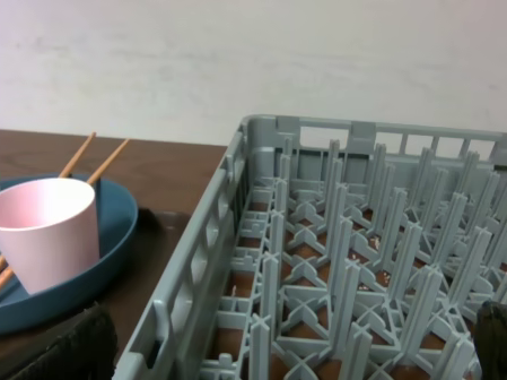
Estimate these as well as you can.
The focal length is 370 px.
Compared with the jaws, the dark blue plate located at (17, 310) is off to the left.
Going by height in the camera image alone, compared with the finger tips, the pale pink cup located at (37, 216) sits higher.
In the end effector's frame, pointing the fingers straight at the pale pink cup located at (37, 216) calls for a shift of 21 cm to the left and 7 cm down.
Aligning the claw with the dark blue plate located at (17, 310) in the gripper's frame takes 19 cm to the left and 10 cm down.
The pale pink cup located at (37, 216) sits 30 cm from the gripper's fingertips.
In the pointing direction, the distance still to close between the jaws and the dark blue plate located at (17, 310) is 12 cm.
